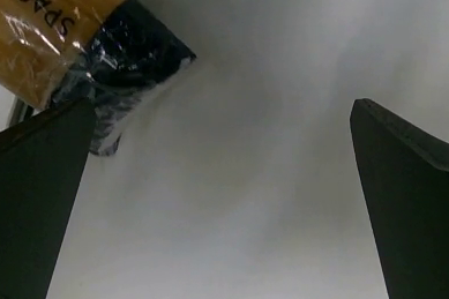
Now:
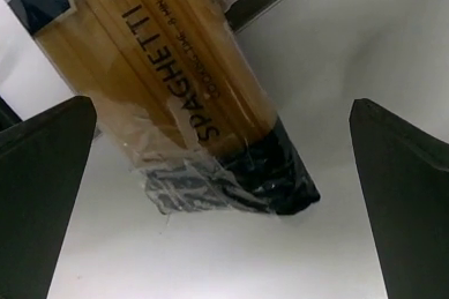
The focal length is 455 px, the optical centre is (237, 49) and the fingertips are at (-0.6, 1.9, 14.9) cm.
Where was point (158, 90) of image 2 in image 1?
[10, 3]
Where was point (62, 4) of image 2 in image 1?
out of view
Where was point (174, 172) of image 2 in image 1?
[63, 86]
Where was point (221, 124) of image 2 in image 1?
[71, 11]
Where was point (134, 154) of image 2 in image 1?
[29, 89]
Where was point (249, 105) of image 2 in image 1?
out of view
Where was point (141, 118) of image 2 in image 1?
[11, 41]
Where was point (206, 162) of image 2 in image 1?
[78, 59]
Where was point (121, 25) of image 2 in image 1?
out of view
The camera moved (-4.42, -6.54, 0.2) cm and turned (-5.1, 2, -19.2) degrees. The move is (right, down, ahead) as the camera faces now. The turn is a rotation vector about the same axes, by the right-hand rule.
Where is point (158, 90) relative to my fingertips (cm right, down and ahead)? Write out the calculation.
Same point in image 1: (10, 3)
Lens distortion: small
Corrected for the turn = (10, 3) rotated by (5.1, -2, 19.2) degrees = (21, -117)
Parallax in y = -117 − 90 = -207 px
Pixels from centre = -117 − 49 = -166 px
Depth = (focal length × move down − pixels from centre × move ahead) ÷ parallax = (455 × (-6.54) − (-166) × 0.2) ÷ (-207) = (-2975.7 − (-33.2)) ÷ (-207) = -2942.5 ÷ (-207) = 14.2 cm
Right of the camera = (x − centre x) × depth ÷ focal length = (158 − 237) × 14.2 ÷ 455 = -2.5 cm
Down from the camera = (y − centre y) × depth ÷ focal length = (90 − 49) × 14.2 ÷ 455 = 1.3 cm
Offset = (right, down, depth) − fingertips = (-2.5, 1.3, 14.2) − (-0.6, 1.9, 14.9) = (-1.9, -0.6, -0.7) cm
Would closing now pinch that exact spot? yes
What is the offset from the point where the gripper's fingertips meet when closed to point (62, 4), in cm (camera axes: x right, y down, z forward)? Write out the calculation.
Same point in image 1: out of view, so can't triangulate
Estimated depth ≈ 14.1 cm
Right of the camera = (x − centre x) × depth ÷ focal length = (62 − 237) × 14.1 ÷ 455 = -5.4 cm
Down from the camera = (y − centre y) × depth ÷ focal length = (4 − 49) × 14.1 ÷ 455 = -1.4 cm
Offset = (right, down, depth) − fingertips = (-5.4, -1.4, 14.1) − (-0.6, 1.9, 14.9) = (-4.8, -3.3, -0.8) cm
Would closing now pinch that exact spot? no
